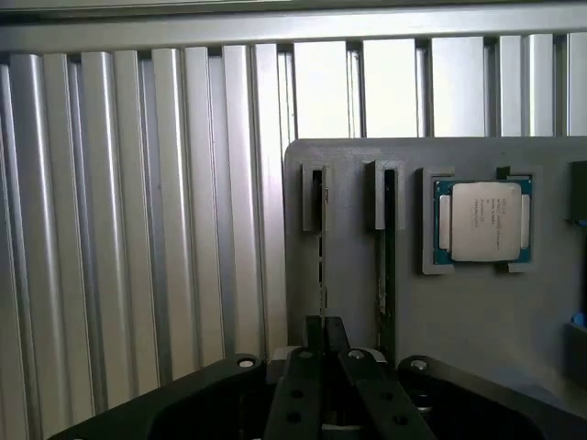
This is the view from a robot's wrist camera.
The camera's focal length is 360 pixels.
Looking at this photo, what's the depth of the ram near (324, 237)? about 7.7 inches
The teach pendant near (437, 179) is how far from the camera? no teach pendant in view
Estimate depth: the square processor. about 7.4 inches
